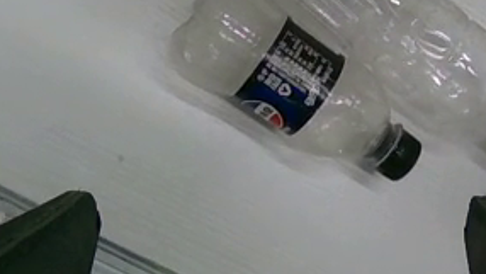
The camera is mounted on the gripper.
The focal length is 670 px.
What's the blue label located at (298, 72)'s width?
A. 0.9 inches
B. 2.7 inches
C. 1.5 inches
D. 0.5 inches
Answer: C.
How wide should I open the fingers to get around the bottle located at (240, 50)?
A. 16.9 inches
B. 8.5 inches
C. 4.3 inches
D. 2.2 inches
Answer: D.
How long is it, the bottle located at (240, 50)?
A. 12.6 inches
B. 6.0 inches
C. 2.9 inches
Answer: B.
